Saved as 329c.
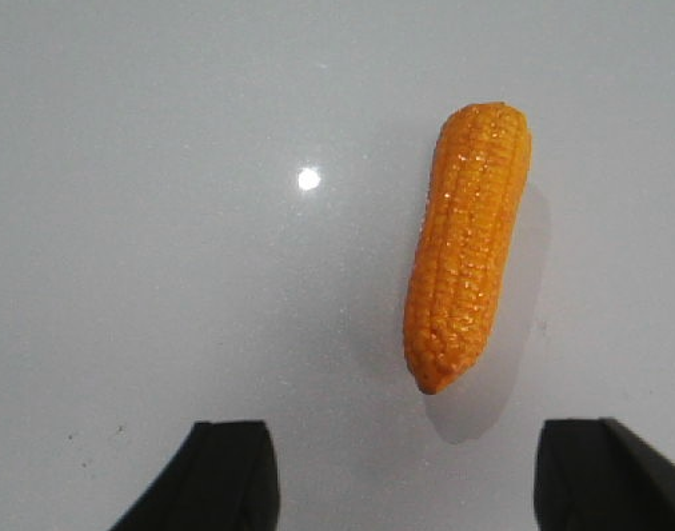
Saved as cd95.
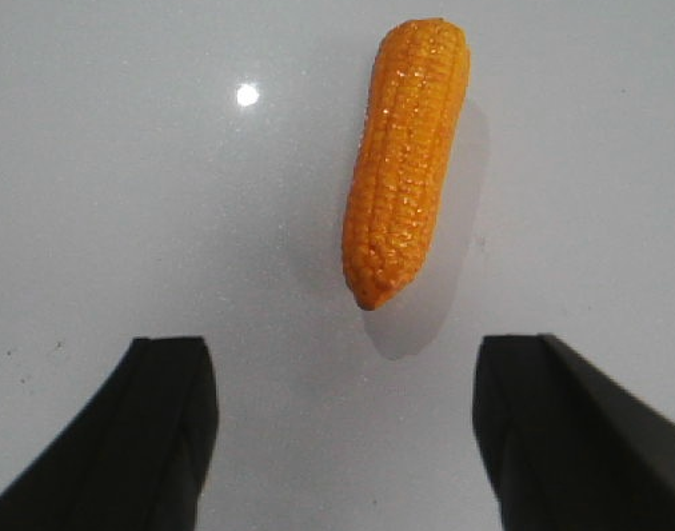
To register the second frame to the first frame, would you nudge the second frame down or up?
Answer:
Down
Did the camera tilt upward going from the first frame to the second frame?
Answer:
No
